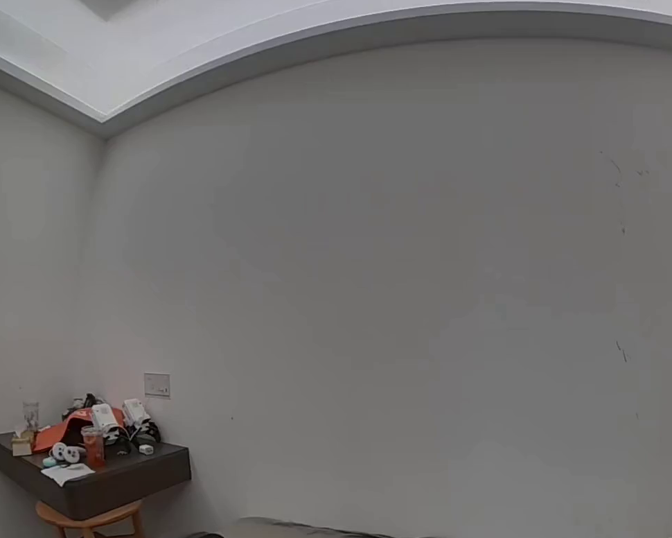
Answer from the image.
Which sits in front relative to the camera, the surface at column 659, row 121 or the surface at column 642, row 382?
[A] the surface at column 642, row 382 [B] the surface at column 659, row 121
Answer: A
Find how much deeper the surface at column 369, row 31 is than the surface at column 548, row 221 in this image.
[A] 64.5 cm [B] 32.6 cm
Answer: B
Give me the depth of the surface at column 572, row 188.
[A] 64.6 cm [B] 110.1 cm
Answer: B
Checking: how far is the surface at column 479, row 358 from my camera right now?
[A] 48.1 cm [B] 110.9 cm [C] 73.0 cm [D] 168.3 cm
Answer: B
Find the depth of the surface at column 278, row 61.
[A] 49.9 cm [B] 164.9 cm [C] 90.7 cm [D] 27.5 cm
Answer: B
